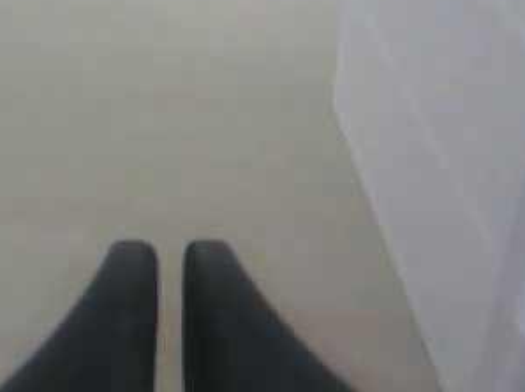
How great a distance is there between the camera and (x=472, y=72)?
29.8 cm

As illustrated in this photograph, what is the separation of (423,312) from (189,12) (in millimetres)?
304

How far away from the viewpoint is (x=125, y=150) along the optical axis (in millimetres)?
452

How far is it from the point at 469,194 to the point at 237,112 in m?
0.203

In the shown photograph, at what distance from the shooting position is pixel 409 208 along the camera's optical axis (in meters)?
0.370

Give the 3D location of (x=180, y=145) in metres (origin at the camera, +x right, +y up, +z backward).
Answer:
(-0.043, 0.027, -0.458)

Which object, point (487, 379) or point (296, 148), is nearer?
point (487, 379)

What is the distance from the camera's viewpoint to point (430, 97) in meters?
0.338

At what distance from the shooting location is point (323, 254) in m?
0.393

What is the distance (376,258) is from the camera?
39.3cm

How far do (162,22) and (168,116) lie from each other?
0.393 ft

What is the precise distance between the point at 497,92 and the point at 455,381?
0.110m

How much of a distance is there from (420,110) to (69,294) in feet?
0.537

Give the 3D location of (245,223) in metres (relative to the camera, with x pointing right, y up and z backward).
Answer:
(-0.008, -0.013, -0.407)

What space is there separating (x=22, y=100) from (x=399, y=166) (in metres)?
0.227

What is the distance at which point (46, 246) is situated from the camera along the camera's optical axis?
39.0 cm

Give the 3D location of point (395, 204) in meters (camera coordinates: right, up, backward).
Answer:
(0.058, -0.003, -0.389)

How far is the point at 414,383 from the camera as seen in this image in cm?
33.9

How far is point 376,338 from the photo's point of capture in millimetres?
356
